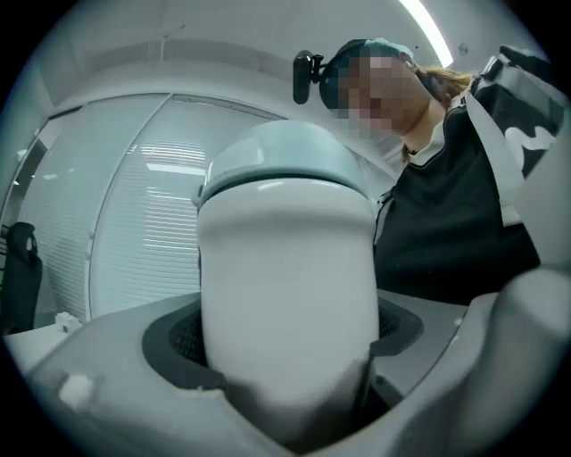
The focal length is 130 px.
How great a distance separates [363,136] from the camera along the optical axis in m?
1.839

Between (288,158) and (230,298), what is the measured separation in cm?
6.7

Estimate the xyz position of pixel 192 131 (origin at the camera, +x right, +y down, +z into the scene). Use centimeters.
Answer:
(-59.8, -59.9, 64.3)

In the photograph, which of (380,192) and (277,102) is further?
(380,192)

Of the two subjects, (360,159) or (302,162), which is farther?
(360,159)

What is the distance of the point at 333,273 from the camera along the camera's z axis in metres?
0.051

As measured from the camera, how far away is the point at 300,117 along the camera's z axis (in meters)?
1.149

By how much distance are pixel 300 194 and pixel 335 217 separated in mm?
17

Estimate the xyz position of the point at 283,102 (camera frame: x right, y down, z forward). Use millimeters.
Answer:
(-39, -1301, 1116)

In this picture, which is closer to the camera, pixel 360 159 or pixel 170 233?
pixel 170 233

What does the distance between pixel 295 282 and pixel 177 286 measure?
64.9 cm

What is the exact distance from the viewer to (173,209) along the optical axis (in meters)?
0.514

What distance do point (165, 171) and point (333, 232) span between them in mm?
848

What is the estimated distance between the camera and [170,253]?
467 mm

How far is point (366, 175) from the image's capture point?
55.85 inches

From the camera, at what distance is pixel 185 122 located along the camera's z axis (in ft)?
2.078

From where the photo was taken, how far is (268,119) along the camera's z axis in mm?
973
